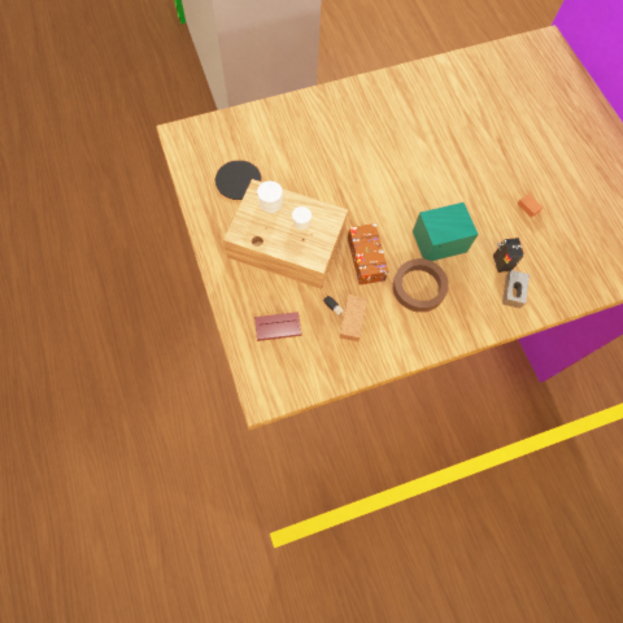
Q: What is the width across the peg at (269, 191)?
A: about 45 millimeters
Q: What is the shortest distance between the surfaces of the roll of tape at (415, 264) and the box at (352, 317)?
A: about 59 millimeters
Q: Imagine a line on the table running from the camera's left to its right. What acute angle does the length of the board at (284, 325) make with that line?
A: about 8 deg
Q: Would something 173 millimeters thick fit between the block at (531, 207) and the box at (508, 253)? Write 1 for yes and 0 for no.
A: 0
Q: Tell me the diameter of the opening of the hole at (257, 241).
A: about 22 millimeters
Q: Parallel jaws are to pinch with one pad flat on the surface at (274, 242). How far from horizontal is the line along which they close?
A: about 90 deg
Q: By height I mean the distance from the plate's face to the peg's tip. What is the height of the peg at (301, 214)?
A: about 25 millimeters
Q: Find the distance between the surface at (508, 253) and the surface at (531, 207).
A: about 165 millimeters
